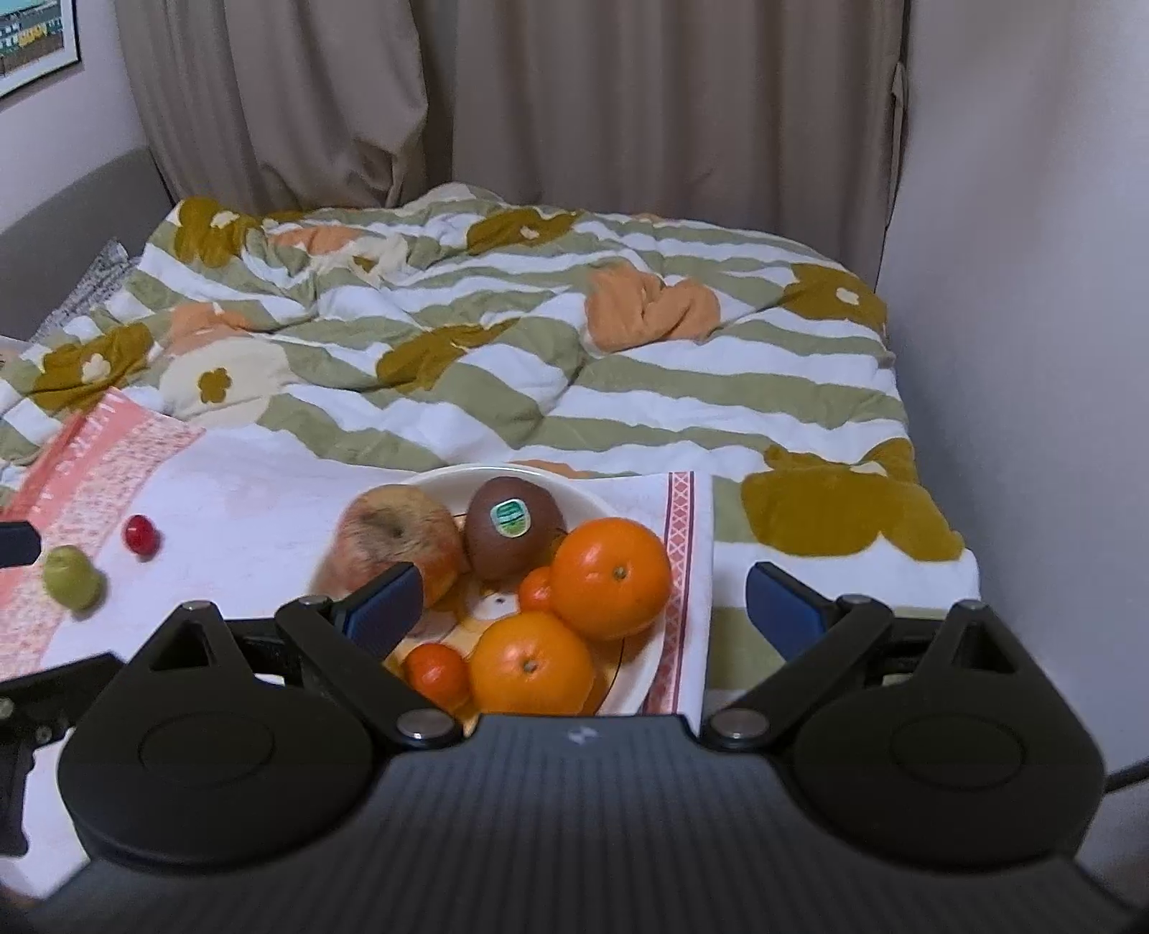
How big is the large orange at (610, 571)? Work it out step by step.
True size ≈ 5.7 cm
Edges: (608, 518), (613, 639)
Apparent size = sqrt((613 - 608)^2 + (639 - 518)^2) = 121 px
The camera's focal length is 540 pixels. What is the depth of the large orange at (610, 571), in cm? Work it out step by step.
Distance = focal length * true size / apparent size = 540 * 5.7 / 121 = 25.4 cm
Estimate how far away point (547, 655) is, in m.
0.224
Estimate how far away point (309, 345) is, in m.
0.784
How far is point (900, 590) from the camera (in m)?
0.382
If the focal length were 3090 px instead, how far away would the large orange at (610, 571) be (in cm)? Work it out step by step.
Distance = focal length * true size / apparent size = 3090 * 5.7 / 121 = 145.6 cm
